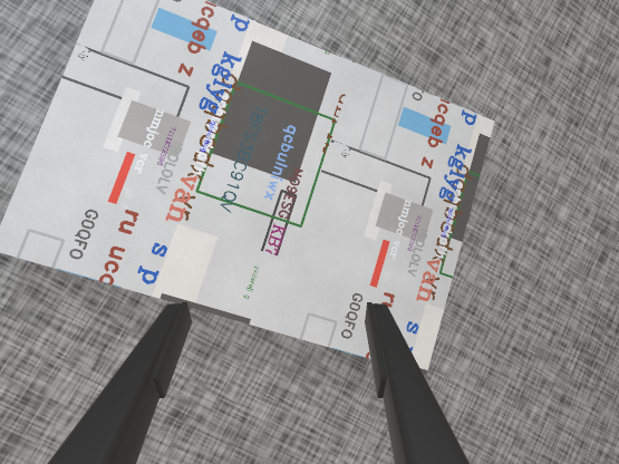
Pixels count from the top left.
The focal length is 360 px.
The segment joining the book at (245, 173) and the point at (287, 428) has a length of 14cm.
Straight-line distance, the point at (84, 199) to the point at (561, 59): 30cm.
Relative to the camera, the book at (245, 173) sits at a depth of 18cm.
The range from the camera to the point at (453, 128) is 21cm.
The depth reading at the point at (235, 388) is 20cm.
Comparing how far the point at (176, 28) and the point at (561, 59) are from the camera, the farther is the point at (561, 59).
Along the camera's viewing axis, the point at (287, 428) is 20cm out.
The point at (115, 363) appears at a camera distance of 19cm.
